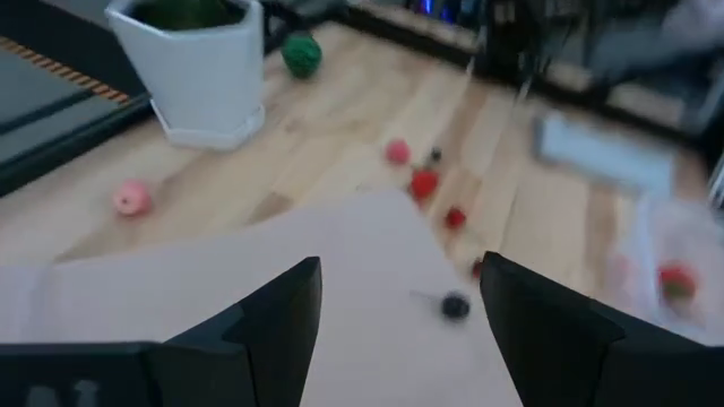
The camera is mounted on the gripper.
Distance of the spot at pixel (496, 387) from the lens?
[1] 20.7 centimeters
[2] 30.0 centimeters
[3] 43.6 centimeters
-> 2
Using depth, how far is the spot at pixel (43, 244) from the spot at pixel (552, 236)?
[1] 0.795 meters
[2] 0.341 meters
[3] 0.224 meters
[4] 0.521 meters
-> 4
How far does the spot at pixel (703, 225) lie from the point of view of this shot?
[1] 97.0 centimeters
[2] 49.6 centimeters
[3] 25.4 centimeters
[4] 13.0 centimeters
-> 2
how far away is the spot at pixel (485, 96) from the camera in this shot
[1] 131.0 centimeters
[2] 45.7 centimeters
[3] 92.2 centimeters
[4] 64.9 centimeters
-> 4
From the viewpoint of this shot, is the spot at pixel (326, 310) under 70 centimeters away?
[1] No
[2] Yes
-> 2
